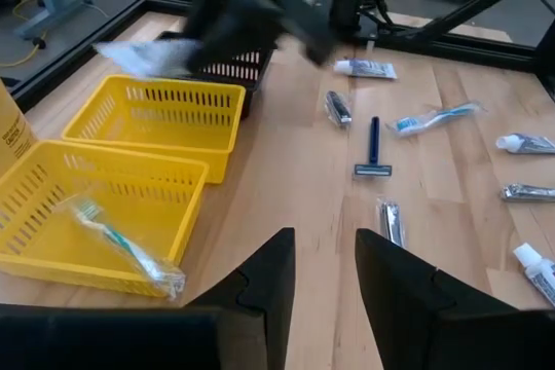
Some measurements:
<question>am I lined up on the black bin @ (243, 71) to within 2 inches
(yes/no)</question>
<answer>No.</answer>
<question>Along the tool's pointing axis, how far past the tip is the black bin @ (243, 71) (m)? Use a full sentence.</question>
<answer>Along the tool axis, the black bin @ (243, 71) sits beyond the tool tip by 0.405 meters.</answer>
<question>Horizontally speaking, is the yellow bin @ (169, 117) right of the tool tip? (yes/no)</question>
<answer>No.</answer>
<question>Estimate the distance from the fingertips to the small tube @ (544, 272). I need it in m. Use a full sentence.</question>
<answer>The small tube @ (544, 272) is located 0.281 meters from the end effector's fingertips.</answer>
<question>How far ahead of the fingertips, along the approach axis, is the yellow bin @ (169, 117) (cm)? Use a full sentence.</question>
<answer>Along the tool axis, the yellow bin @ (169, 117) sits beyond the tool tip by 30.5 centimeters.</answer>
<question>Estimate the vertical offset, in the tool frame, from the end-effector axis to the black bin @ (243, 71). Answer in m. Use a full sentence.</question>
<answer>For the arm to point straight at the black bin @ (243, 71), its up/down shift in the gripper's frame is 0.050 meters up.</answer>
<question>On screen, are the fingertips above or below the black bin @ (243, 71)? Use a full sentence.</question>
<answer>In the image, the fingertips are below the black bin @ (243, 71).</answer>
